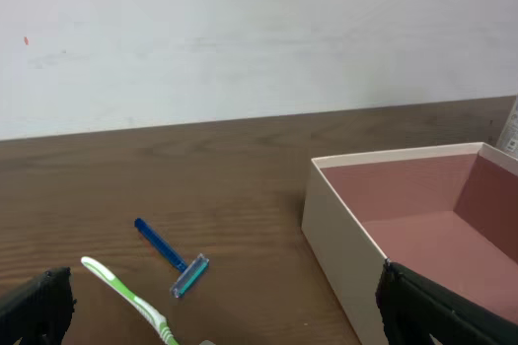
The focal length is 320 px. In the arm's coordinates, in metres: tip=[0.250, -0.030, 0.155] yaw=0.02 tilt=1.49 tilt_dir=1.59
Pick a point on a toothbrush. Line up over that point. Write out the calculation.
Toothbrush: at (96, 267)
Where the gripper would land: below the picture
Error right in the picture: about -0.117 m
Error up in the picture: about 0.148 m
Picture right, in the arm's axes = (cos(yaw), sin(yaw)) = (cos(0.02), sin(0.02)) = (1.000, 0.020)
Picture up, in the arm's axes = (-sin(yaw), cos(yaw)) = (-0.020, 1.000)
Move = error right * picture right + error up * picture up = -0.117 * (1.000, 0.020) + 0.148 * (-0.020, 1.000) = (-0.120, 0.146) m
Goal = tip + move = (0.250, -0.030) + (-0.120, 0.146) = (0.130, 0.116) m
Length of the move = sqrt((-0.120)^2 + 0.146^2) = 0.189 m
Lined up before the move (within 0.02 m)? 0.189 >= 0.02, so no
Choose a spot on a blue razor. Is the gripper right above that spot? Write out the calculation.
Blue razor: at (190, 271)
Where the gripper would land: below the picture
Error right in the picture: about -0.026 m
Error up in the picture: about 0.145 m
Picture right, in the arm's axes = (cos(yaw), sin(yaw)) = (cos(0.02), sin(0.02)) = (1.000, 0.020)
Picture up, in the arm's axes = (-sin(yaw), cos(yaw)) = (-0.020, 1.000)
Move = error right * picture right + error up * picture up = -0.026 * (1.000, 0.020) + 0.145 * (-0.020, 1.000) = (-0.029, 0.144) m
Goal = tip + move = (0.250, -0.030) + (-0.029, 0.144) = (0.221, 0.114) m
Length of the move = sqrt((-0.029)^2 + 0.144^2) = 0.147 m
Lined up (within 0.02 m)? 0.147 >= 0.02, so no
